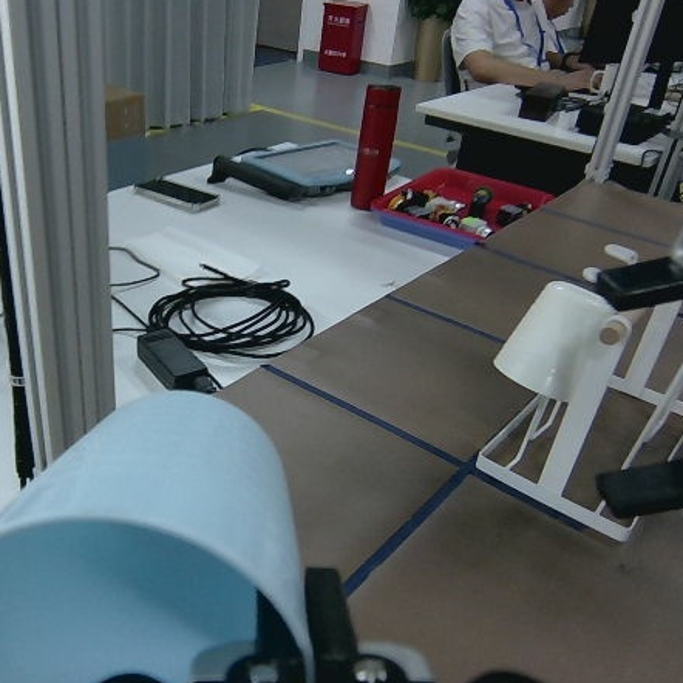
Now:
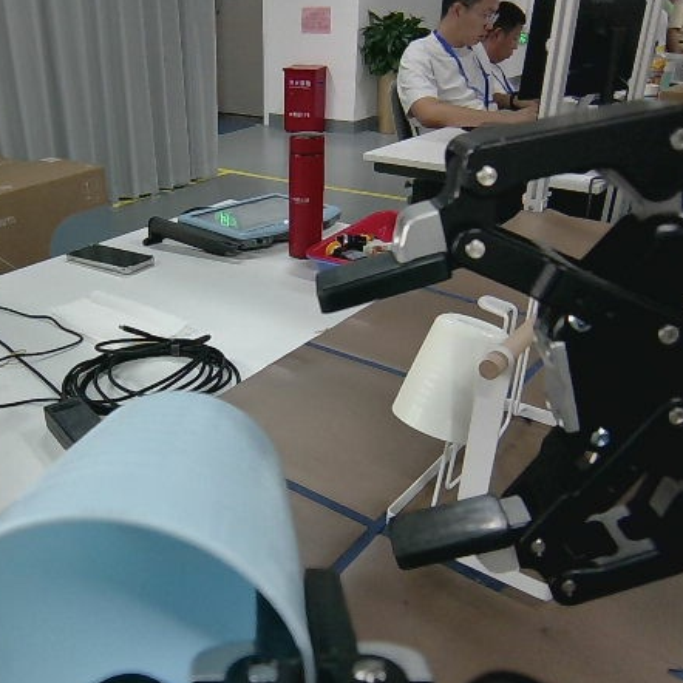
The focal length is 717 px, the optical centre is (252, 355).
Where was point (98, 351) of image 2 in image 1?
[181, 287]
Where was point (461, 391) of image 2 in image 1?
[566, 352]
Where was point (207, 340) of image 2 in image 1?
[285, 285]
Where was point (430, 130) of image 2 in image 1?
[481, 85]
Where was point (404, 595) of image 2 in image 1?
[497, 529]
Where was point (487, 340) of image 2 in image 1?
[594, 308]
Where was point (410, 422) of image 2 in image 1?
[512, 376]
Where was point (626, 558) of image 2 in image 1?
moved
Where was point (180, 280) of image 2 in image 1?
[245, 221]
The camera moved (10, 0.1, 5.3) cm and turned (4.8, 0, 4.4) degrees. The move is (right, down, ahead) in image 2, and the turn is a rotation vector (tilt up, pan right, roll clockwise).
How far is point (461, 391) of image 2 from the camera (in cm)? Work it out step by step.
In image 1: (566, 352)
Lens distortion: small
Corrected for the turn = (566, 352) rotated by (-4.8, 0, -4.4) degrees = (568, 388)
Disparity in x = 568 - 461 = 107 px
Pixels from centre = 568 - 252 = 316 px
Depth = (focal length * move right - pixels from centre * move ahead) / disparity = (717 * 10 - 316 * 5.3) / 107 = (7170 - 1674.8) / 107 = 5495.2 / 107 = 51.4 cm
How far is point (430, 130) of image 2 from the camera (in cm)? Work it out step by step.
In image 1: (481, 85)
Lens distortion: small
Corrected for the turn = (481, 85) rotated by (-4.8, 0, -4.4) degrees = (456, 135)
Disparity in x = 456 - 430 = 26 px
Pixels from centre = 456 - 252 = 204 px
Depth = (focal length * move right - pixels from centre * move ahead) / disparity = (717 * 10 - 204 * 5.3) / 26 = (7170 - 1081.2) / 26 = 6088.8 / 26 = 234.2 cm
